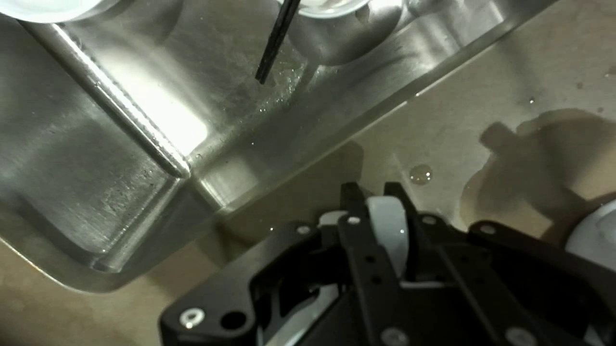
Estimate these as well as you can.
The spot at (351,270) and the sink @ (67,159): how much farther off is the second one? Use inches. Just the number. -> 7.8
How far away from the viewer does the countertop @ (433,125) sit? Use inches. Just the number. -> 7.1
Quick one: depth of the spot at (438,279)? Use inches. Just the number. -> 4.1
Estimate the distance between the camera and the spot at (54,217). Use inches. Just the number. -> 10.0
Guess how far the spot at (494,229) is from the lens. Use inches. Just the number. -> 4.7
